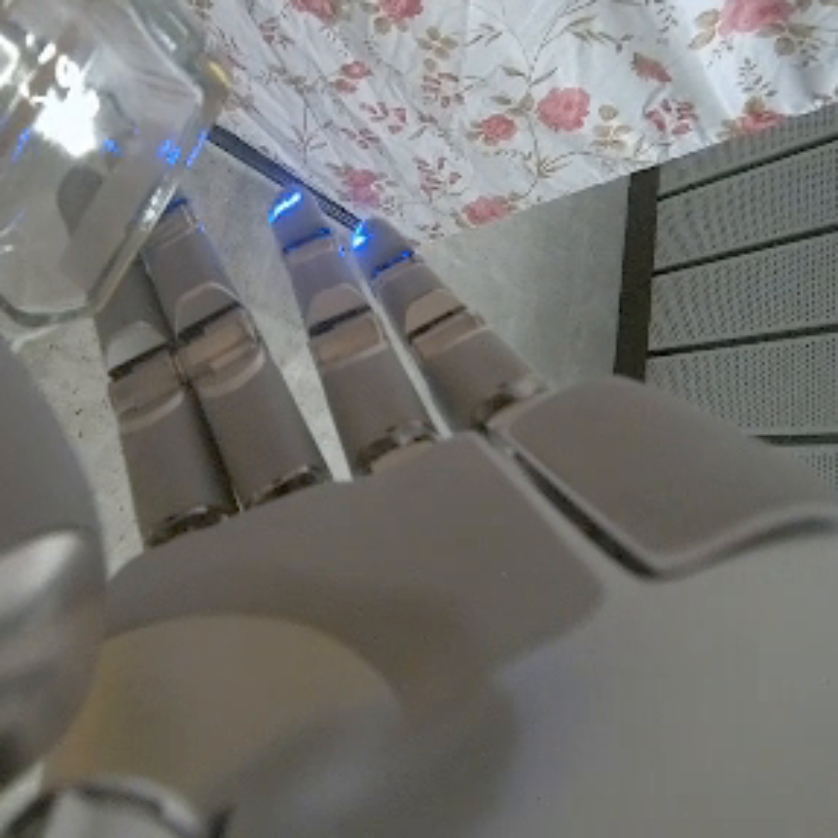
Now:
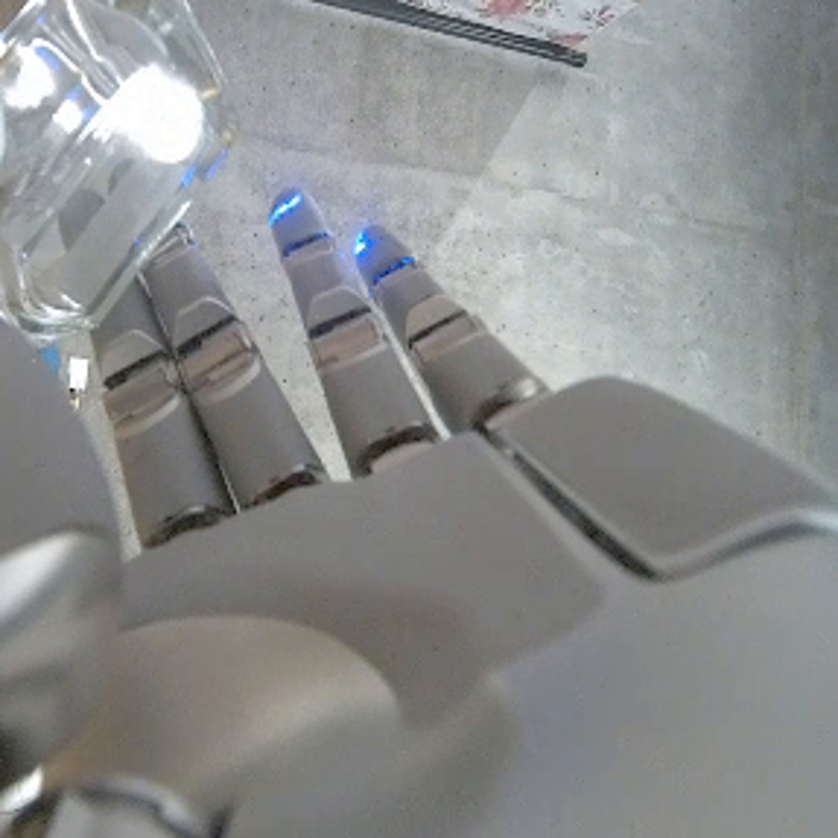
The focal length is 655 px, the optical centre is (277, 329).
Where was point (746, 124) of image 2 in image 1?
[527, 355]
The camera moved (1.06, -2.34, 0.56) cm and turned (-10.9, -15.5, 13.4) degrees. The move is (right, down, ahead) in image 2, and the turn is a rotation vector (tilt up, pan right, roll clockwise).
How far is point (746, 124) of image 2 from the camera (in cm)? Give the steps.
Same point in image 1: (527, 355)
Lens distortion: small, but non-square pixels can throw off triangulation
Estimated depth ≈ 116.7 cm
